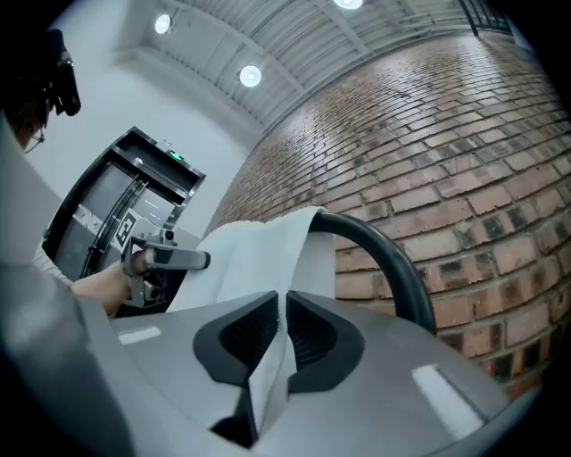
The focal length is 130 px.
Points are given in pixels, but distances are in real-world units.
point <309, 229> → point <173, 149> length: 3.43 meters
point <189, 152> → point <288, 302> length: 3.48 meters
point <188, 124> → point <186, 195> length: 1.96 meters
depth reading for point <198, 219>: 2.28 meters
